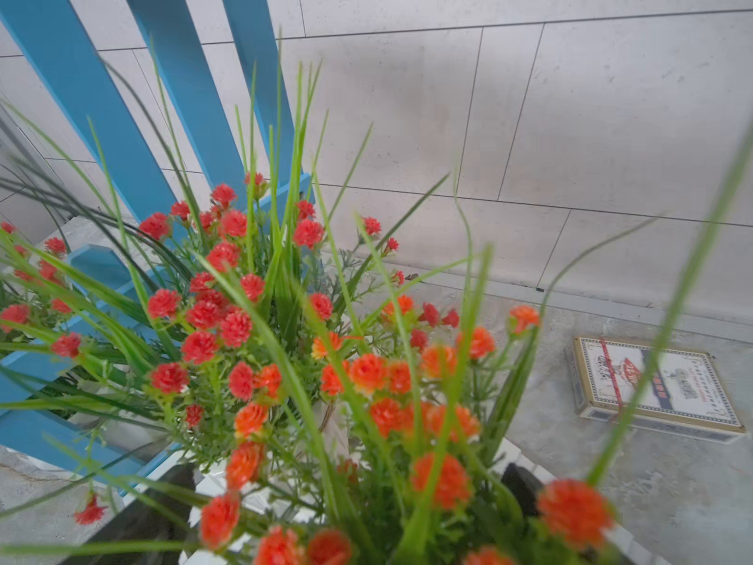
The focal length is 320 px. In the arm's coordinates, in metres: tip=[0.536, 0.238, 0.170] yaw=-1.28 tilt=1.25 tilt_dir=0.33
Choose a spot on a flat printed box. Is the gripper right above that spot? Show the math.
Flat printed box: at (656, 386)
Where the gripper would land: (379, 559)
Error right in the picture ≈ 0.205 m
Error up in the picture ≈ 0.086 m
Picture right, in the arm's axes = (cos(yaw), sin(yaw)) = (cos(-1.28), sin(-1.28)) = (0.287, -0.958)
Picture up, in the arm's axes = (-sin(yaw), cos(yaw)) = (0.958, 0.287)
Move = error right · picture right + error up · picture up = 0.205 · (0.287, -0.958) + 0.086 · (0.958, 0.287) = (0.141, -0.172) m
Goal = tip + move = (0.536, 0.238) + (0.141, -0.172) = (0.677, 0.066) m
Distance to move = √(0.141² + (-0.172)²) = 0.222 m
Lined up (within 0.02 m)? 0.222 ≥ 0.02, so no
